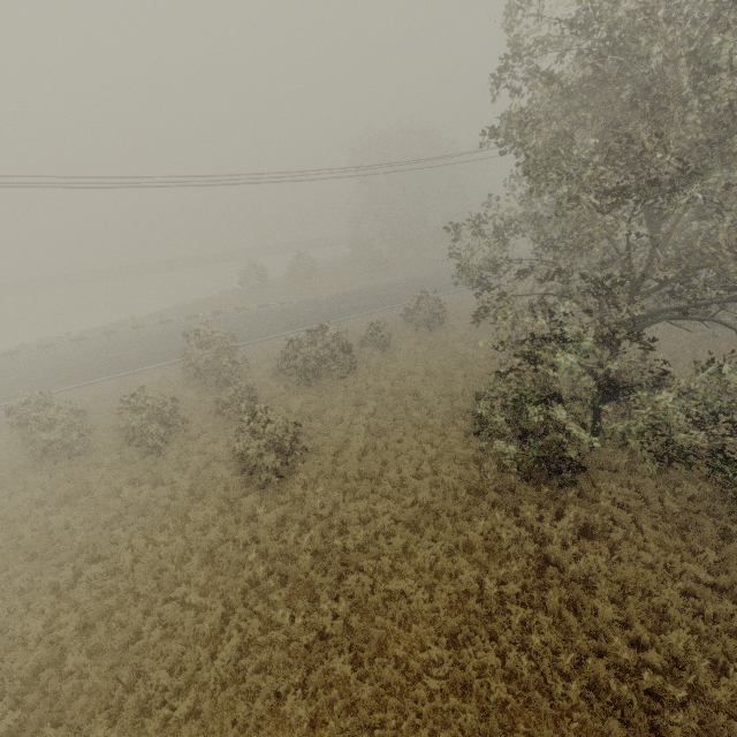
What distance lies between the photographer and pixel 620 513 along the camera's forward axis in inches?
469

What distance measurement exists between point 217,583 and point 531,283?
111ft

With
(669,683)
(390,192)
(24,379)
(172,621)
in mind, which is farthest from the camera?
(390,192)

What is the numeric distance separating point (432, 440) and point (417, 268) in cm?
3148

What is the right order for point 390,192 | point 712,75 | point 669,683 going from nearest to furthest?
point 712,75 → point 669,683 → point 390,192

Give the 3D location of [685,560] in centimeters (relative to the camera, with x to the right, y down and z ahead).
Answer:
(923, 558, 1073)

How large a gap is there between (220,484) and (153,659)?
6.10 m

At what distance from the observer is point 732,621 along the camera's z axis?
9.09 meters

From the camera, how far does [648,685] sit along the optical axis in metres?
8.21

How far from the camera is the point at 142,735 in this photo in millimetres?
8203

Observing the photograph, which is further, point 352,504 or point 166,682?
point 352,504

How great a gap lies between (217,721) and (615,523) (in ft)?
40.8

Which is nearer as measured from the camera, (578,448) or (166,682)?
(166,682)

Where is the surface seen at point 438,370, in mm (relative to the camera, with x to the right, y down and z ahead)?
(4074, 101, 21547)

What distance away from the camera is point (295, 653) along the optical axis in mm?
9297

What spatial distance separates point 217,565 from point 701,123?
1726 centimetres

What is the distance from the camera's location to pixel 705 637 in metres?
9.15

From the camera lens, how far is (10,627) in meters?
10.1

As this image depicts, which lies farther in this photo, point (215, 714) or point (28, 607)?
point (28, 607)

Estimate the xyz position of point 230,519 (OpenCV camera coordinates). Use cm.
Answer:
(-488, 537, 1307)

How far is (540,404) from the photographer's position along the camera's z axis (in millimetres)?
11305

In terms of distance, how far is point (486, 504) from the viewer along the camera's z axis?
42.2 feet
